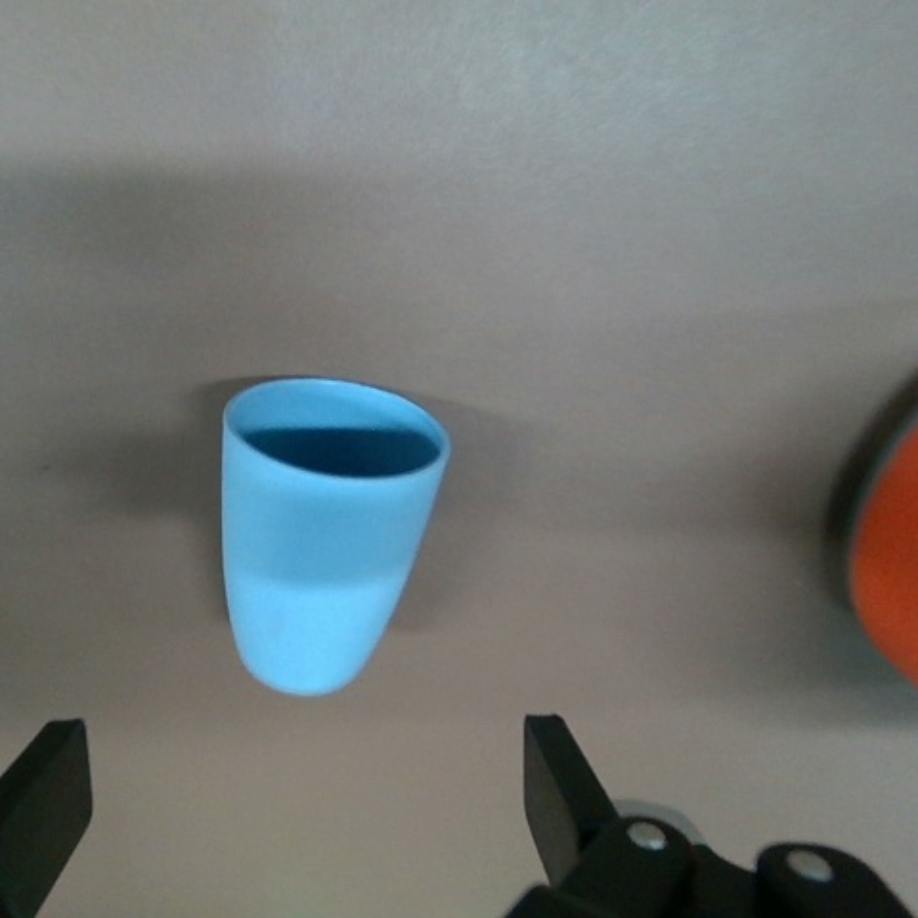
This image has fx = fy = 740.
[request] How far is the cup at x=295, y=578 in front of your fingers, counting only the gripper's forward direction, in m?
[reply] 0.087
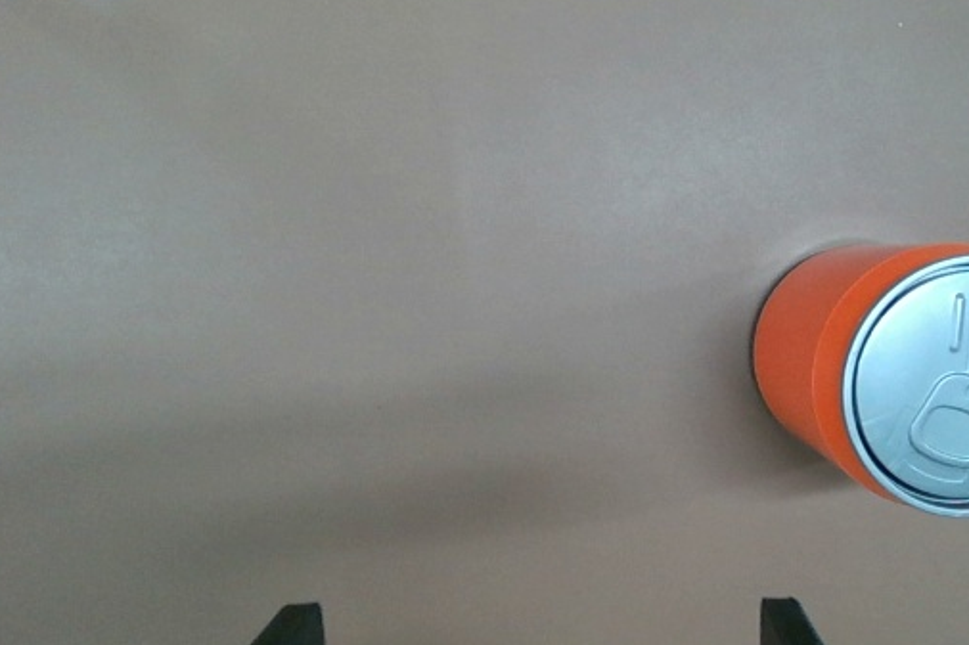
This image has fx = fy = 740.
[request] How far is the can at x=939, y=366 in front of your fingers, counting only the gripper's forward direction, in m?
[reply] 0.290
